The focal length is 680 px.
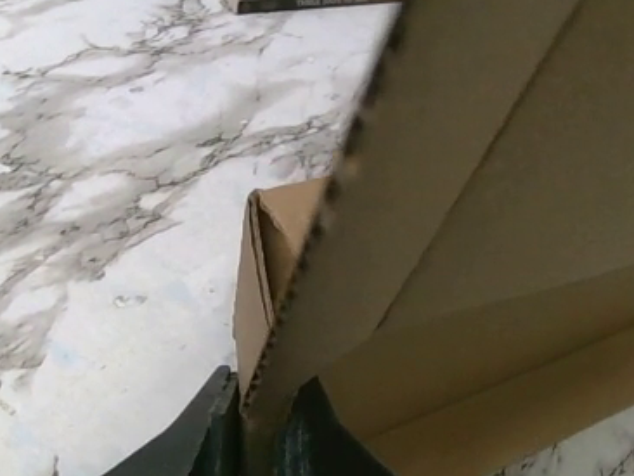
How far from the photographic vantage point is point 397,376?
19.0 centimetres

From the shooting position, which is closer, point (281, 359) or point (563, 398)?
point (281, 359)

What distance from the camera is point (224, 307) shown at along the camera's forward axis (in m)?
0.26

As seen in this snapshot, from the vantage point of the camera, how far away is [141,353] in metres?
0.24

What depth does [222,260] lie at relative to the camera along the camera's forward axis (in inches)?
11.10

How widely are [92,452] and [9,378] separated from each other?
43 mm

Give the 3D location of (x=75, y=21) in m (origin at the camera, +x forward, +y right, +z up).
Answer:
(0.415, -0.145, 0.129)

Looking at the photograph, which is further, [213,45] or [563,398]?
[213,45]

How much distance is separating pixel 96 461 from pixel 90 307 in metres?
0.07

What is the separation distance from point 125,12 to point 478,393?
0.33 m

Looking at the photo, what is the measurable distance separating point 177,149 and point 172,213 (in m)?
0.05

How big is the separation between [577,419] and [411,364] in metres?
0.08

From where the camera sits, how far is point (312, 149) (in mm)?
347

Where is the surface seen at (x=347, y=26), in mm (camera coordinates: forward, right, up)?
(450, 19, 135)

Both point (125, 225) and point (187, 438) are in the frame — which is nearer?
point (187, 438)

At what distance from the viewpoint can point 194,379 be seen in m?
0.24

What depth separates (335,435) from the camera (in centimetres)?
10.0

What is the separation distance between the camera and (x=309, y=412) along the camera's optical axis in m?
0.11

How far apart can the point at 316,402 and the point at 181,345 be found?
0.14 m

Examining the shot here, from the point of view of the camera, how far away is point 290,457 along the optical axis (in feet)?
0.30

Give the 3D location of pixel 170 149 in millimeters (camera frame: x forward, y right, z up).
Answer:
(333, -71, 42)

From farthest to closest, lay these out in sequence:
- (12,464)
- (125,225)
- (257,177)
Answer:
(257,177) → (125,225) → (12,464)

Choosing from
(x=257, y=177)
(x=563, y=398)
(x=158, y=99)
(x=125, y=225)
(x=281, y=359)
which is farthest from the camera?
(x=158, y=99)
